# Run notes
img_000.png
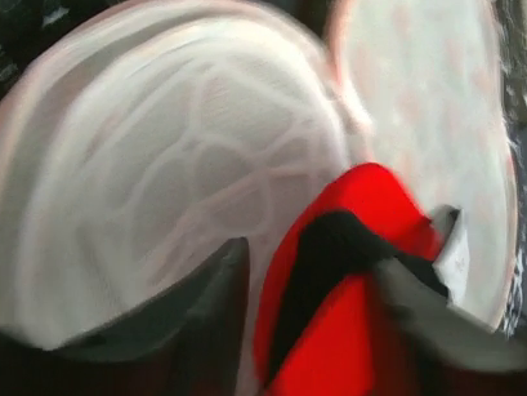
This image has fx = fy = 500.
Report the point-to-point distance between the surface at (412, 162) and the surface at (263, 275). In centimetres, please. 14.1
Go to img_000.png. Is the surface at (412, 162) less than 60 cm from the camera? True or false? true
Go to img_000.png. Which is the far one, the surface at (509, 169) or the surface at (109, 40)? surface at (509, 169)
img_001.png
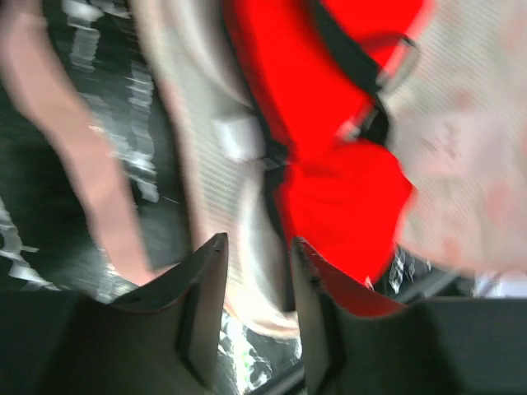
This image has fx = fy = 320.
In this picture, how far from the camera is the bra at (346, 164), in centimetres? 20.5
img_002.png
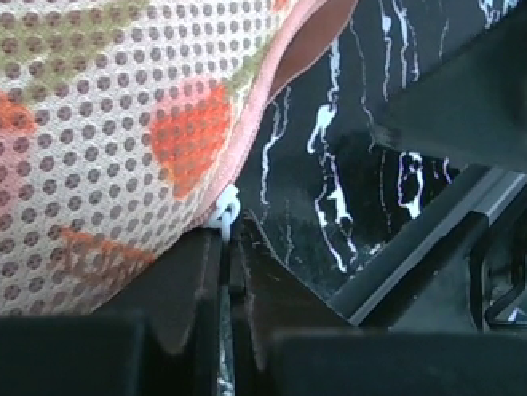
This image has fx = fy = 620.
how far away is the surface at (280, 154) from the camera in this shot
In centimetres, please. 22.8
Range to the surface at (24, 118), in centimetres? 7.8
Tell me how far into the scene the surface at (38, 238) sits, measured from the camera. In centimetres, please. 8.3
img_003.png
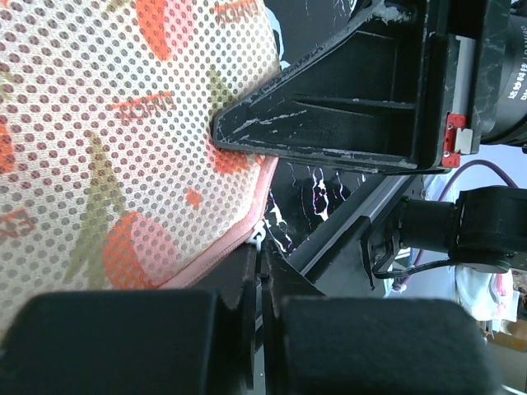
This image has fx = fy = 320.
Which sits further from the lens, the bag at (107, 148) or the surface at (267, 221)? surface at (267, 221)
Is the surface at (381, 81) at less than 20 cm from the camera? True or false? true
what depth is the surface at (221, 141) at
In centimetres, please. 12.8
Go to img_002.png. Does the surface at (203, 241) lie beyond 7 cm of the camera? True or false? true
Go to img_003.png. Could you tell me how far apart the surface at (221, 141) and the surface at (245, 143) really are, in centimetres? 1.0
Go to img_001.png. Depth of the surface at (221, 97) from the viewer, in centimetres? 16.7
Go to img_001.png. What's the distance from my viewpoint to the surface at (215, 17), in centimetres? 15.1
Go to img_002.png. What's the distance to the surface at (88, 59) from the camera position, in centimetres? 8.4
